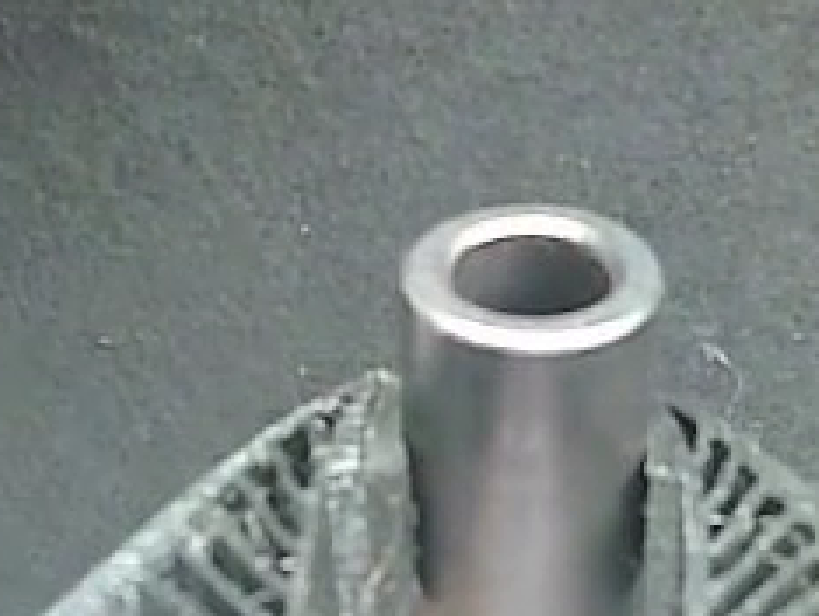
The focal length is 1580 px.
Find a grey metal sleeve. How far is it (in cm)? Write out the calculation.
Location: (526, 491)
Edges: (411, 462), (645, 462)
Apparent size = 645 - 411 = 234 px
Real size ≈ 1.8 cm
Distance from the camera = focal length × real size / apparent size = 1580 × 1.8 / 234 = 12.2 cm
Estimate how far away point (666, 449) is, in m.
0.126
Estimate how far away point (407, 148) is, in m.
0.240
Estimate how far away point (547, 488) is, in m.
0.120
